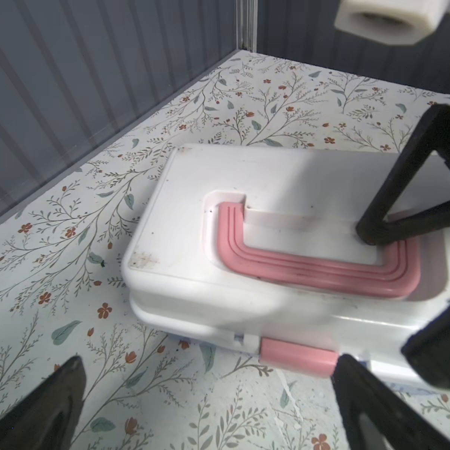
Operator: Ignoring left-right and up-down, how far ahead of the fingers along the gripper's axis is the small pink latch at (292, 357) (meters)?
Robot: 0.042 meters
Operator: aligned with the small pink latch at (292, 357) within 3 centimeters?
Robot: No
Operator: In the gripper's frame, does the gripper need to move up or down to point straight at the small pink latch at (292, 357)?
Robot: Down
